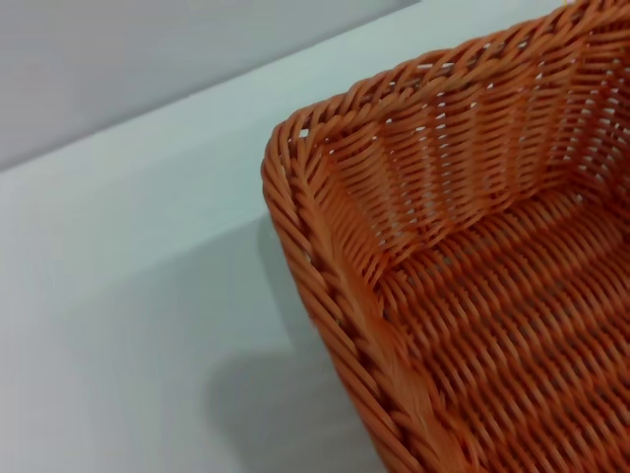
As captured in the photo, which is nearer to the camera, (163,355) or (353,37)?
(163,355)

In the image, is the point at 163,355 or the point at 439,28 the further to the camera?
the point at 439,28

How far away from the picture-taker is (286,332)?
1.013 feet

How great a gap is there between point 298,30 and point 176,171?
4.78 inches

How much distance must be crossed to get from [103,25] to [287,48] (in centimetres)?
12.1

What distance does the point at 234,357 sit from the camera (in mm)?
305

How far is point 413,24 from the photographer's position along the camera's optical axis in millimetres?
408

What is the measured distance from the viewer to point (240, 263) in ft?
1.086

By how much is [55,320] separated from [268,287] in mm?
116

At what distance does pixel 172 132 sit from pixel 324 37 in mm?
120

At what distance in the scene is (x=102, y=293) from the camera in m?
0.330

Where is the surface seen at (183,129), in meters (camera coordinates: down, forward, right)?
(-0.069, 0.381, -0.079)

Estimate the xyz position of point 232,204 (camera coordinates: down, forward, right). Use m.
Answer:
(-0.020, 0.350, -0.044)

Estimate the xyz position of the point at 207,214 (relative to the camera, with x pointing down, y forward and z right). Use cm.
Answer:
(-1.4, 34.8, -5.9)

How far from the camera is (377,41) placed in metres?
0.402

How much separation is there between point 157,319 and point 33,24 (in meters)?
0.163

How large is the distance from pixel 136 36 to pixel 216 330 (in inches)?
6.68

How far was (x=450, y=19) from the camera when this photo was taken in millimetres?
407

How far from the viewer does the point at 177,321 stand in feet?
1.038

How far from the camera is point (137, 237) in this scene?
0.344 m
